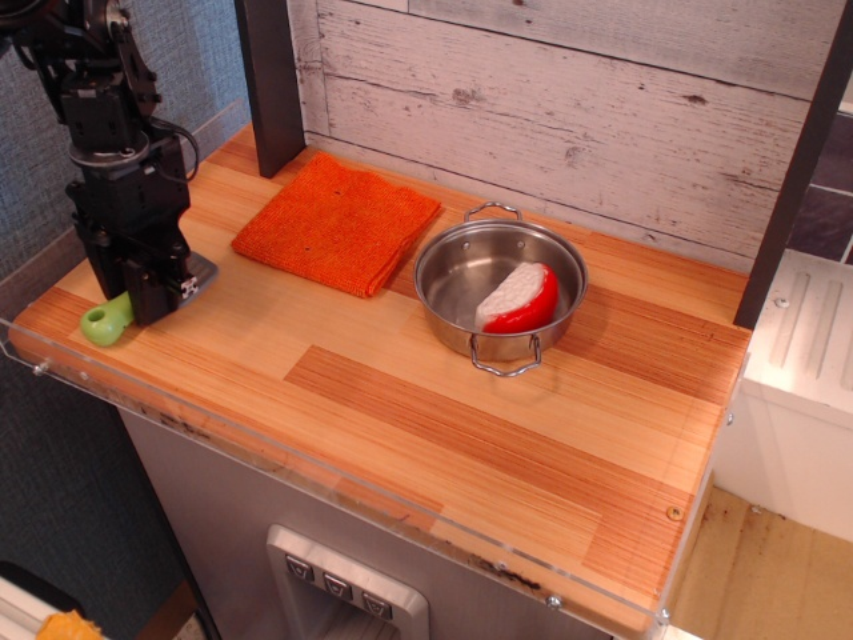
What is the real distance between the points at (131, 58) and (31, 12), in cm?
9.0
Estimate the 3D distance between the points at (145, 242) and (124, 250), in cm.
3.3
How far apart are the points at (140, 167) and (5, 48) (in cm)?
9.2
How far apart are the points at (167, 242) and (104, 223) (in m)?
0.039
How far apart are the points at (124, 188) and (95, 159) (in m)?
0.021
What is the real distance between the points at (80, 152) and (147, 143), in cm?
3.3
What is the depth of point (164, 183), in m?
0.442
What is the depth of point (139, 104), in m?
0.402
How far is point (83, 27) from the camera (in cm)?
34.5
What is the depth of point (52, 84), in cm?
39.8
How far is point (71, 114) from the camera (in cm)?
39.8
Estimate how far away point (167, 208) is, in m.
0.451
